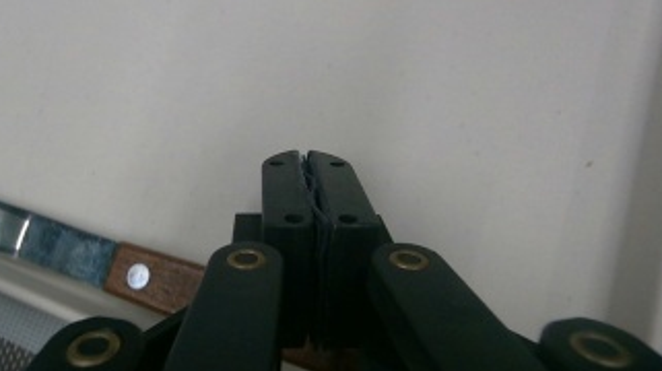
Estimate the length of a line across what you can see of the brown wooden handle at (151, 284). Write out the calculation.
Physical size ~ 1.2 cm
Edges: (145, 305), (162, 254)
Size in pixels = sqrt((162 - 145)**2 + (305 - 254)**2) = 54 px
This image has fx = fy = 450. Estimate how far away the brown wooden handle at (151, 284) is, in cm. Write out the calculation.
Distance = focal length * physical size / size in pixels = 450 * 1.2 / 54 = 10.0 cm
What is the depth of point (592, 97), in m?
0.108
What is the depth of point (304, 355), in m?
0.092
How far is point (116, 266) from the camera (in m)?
0.109
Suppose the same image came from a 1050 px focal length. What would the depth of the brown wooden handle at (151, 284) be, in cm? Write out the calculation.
Distance = focal length * physical size / size in pixels = 1050 * 1.2 / 54 = 23.3 cm
